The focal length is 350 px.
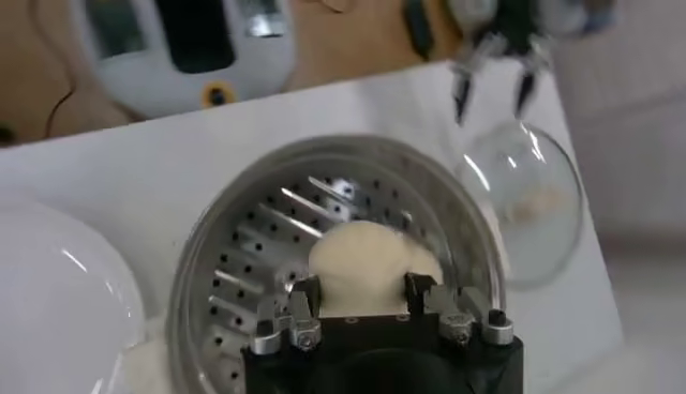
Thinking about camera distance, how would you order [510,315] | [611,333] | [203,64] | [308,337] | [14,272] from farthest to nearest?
[203,64], [611,333], [510,315], [14,272], [308,337]

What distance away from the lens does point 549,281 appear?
627mm

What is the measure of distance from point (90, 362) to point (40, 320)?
72mm

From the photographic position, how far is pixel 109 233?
0.42 metres

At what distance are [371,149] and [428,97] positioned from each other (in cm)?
29.3

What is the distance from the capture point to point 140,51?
0.89 metres

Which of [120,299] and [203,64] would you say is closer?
[120,299]

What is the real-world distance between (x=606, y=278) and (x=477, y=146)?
384 millimetres

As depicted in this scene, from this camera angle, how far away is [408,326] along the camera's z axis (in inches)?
6.17

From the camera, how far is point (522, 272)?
60.9cm

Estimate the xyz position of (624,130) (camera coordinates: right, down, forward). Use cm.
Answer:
(73.0, -19.3, 91.5)

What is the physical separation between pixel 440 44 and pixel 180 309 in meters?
1.49

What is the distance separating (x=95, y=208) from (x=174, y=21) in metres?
0.66

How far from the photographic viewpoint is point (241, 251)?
331mm

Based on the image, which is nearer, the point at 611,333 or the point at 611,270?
the point at 611,333

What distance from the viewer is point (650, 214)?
2.913 feet

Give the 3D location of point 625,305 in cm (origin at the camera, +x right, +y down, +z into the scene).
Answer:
(63.6, 23.2, 79.4)

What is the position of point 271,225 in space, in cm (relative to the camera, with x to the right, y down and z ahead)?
(-7.2, 2.1, 34.3)

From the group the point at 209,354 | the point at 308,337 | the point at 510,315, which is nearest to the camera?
the point at 308,337

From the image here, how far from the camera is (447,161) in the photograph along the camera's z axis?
1.915 ft

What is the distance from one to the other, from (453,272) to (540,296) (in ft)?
1.12

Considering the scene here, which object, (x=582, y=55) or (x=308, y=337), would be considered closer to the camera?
(x=308, y=337)

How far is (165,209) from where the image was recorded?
447mm
